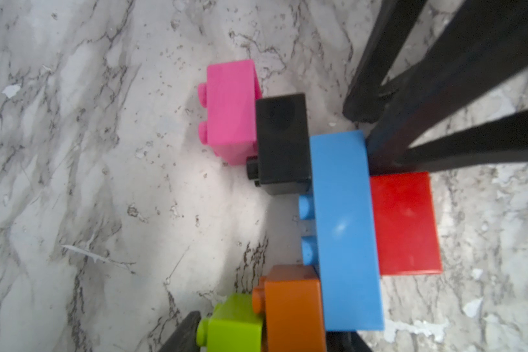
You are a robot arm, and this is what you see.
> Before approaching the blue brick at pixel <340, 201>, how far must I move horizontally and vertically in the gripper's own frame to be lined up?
Right by 2.7 centimetres, then up by 5.3 centimetres
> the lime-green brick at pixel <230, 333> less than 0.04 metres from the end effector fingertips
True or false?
True
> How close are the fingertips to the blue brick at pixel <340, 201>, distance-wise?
5.9 centimetres
